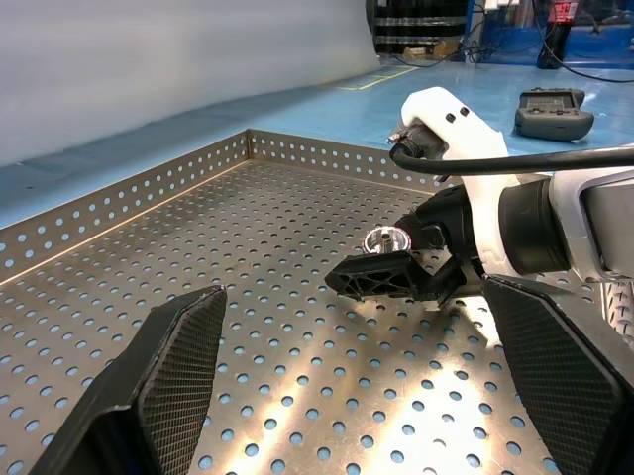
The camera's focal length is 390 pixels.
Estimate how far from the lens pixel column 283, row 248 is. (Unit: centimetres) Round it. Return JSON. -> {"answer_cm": 35}
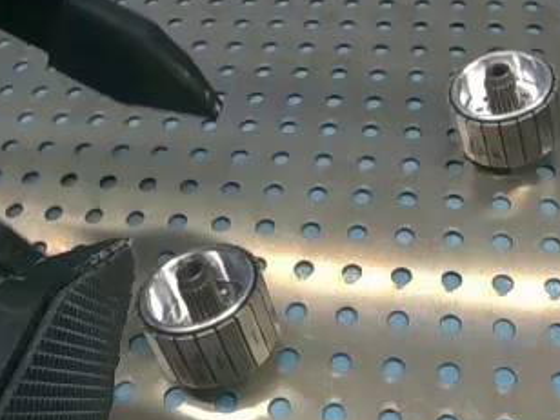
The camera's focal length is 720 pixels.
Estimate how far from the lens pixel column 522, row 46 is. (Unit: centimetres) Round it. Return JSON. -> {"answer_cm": 30}
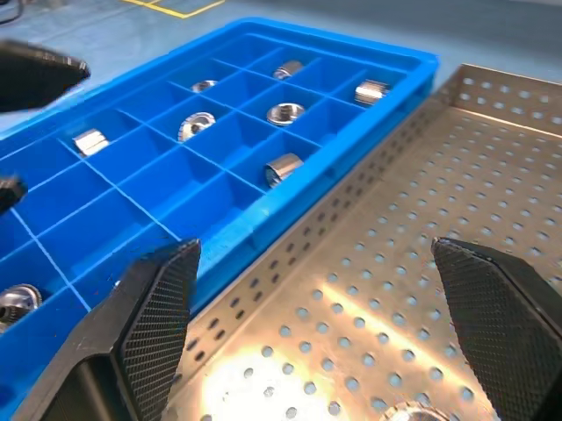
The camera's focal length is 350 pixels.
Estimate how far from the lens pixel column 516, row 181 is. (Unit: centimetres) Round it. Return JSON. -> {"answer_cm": 27}
